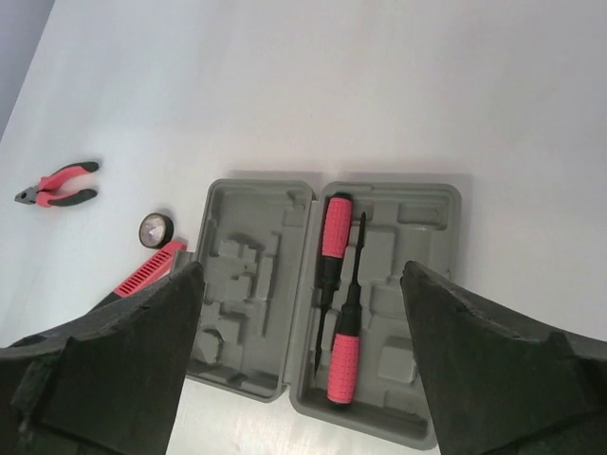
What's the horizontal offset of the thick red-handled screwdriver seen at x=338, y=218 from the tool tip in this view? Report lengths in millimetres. 31 mm right.
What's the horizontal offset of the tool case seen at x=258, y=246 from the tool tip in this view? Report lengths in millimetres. 46 mm left.
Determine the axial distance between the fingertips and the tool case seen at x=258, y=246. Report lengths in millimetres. It's 138 mm.
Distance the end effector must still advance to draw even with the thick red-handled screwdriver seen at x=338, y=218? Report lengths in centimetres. 13.2 cm along the approach axis.
